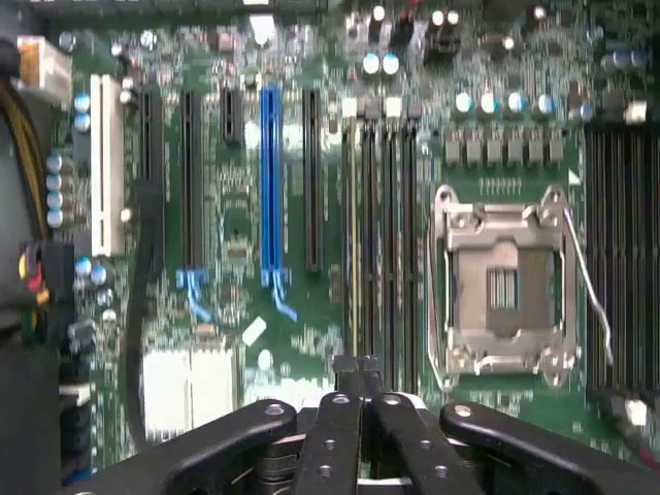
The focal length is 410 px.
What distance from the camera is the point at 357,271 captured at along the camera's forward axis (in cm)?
20.5

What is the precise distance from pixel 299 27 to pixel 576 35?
0.469 feet

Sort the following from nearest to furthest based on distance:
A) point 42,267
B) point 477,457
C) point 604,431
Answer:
1. point 477,457
2. point 42,267
3. point 604,431

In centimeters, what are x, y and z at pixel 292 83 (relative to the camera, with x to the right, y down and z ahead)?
(-1.9, -8.7, 20.7)

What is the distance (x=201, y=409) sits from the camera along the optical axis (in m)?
0.201

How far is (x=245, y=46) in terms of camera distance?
207 mm

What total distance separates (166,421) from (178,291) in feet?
0.212

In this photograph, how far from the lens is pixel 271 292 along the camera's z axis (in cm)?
19.6

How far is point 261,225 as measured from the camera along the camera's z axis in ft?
0.679

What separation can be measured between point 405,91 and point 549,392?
0.562 feet

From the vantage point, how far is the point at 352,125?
19.7 cm

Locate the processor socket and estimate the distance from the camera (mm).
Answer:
(505, 284), 204 mm

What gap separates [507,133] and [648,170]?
7.4 centimetres

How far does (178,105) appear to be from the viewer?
0.681 ft

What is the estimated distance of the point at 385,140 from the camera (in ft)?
0.666

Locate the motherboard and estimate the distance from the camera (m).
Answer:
[238,206], 0.207 m

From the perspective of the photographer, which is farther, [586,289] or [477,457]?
[586,289]

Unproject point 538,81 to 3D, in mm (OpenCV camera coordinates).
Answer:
(108, -88, 207)

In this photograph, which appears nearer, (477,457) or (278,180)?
(477,457)
